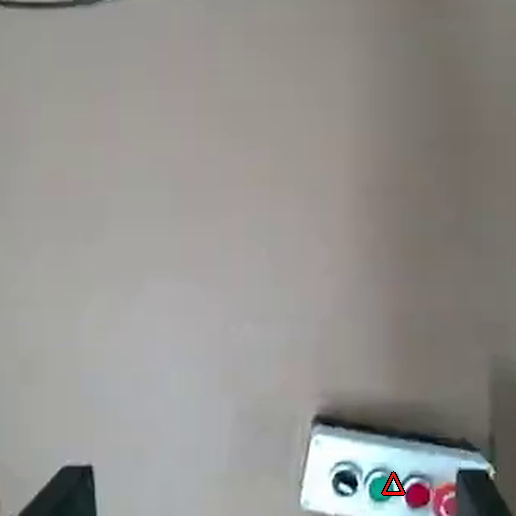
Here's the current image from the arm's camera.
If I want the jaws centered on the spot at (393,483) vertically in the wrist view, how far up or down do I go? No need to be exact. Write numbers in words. Down eighteen centimetres
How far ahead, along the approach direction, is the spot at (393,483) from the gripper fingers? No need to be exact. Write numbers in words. Thirty-eight centimetres
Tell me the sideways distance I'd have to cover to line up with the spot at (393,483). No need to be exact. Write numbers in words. Right eight centimetres
